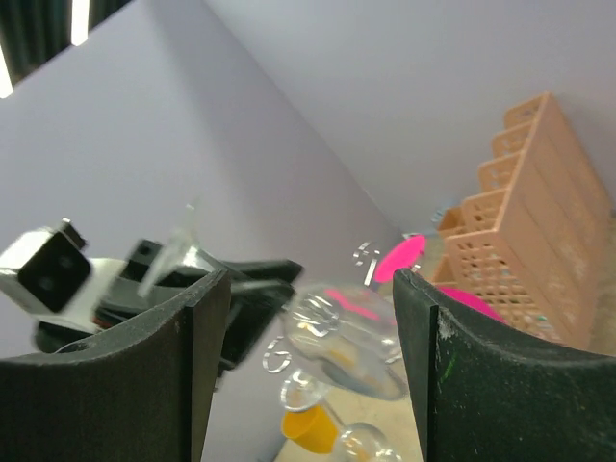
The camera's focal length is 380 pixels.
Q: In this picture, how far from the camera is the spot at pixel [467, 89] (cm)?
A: 70.6 cm.
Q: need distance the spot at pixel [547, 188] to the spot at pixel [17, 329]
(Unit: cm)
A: 94.3 cm.
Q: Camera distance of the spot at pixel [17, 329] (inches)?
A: 27.4 in.
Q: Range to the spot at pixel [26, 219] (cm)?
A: 71.1 cm.
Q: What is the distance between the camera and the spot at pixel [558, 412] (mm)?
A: 54 mm.
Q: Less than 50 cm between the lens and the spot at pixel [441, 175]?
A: No.
